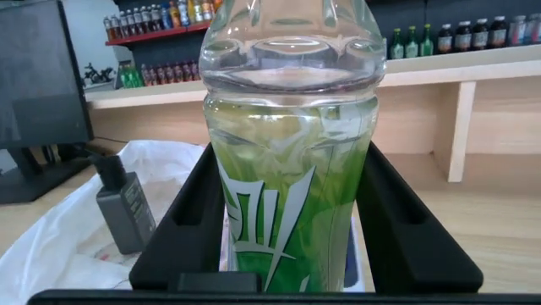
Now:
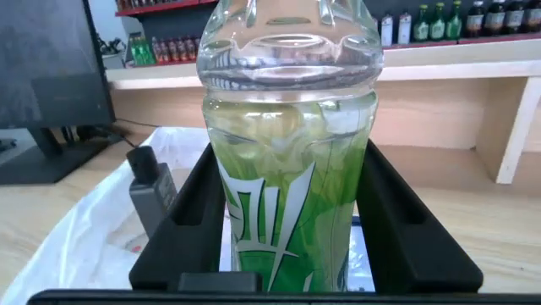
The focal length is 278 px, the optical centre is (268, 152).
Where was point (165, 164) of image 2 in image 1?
[134, 174]
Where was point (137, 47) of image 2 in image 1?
[127, 74]
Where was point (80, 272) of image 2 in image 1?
[43, 279]
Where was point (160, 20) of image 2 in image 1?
[148, 48]
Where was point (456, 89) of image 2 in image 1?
[408, 98]
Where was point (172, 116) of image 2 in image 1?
[152, 134]
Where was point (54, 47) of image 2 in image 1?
[35, 70]
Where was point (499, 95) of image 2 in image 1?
[443, 101]
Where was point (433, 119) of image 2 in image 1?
[392, 127]
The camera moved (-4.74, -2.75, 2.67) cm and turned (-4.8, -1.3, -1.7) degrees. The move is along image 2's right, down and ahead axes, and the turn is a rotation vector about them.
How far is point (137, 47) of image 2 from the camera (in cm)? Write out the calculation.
Same point in image 1: (127, 74)
Lens distortion: small
Corrected for the turn = (127, 74) rotated by (4.8, 1.3, 1.7) degrees = (134, 45)
Disparity in x = 134 - 137 = -3 px, too small to triangulate
Estimated depth ≈ 189.4 cm
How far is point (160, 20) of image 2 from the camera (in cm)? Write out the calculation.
Same point in image 1: (148, 48)
Lens distortion: small
Corrected for the turn = (148, 48) rotated by (4.8, 1.3, 1.7) degrees = (155, 18)
Disparity in x = 155 - 160 = -5 px, too small to triangulate
Estimated depth ≈ 189.2 cm
